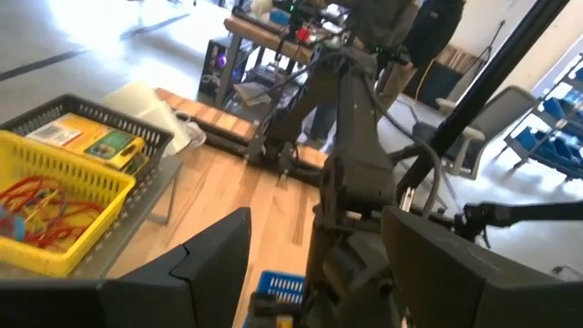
**Question:** Can you confirm the black basket at pixel x=23, y=124 lies to the right of the end effector?
**Answer:** nope

**Question:** would 12 centimeters of forward travel leave the gripper short of the black basket at pixel x=23, y=124
**Answer:** yep

**Question:** Approach-axis distance from fingertips to the yellow basket at pixel x=102, y=186, please. Answer in cm. A rough figure will do.
**Answer:** Roughly 20 centimeters.

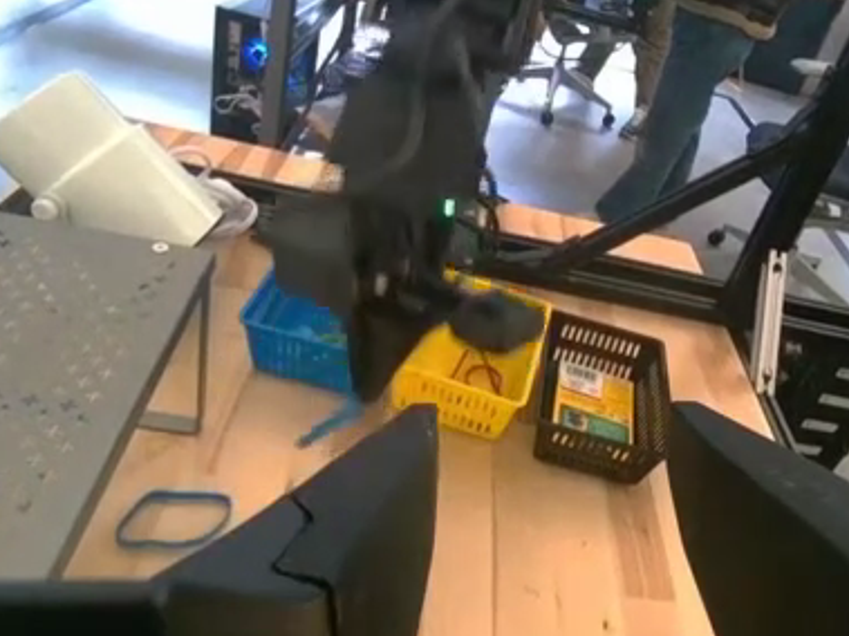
**Question:** Can you confirm the yellow basket at pixel x=433, y=379 lies to the right of the end effector?
**Answer:** nope

**Question:** would 19 centimeters of forward travel leave the gripper short of the yellow basket at pixel x=433, y=379
**Answer:** yep

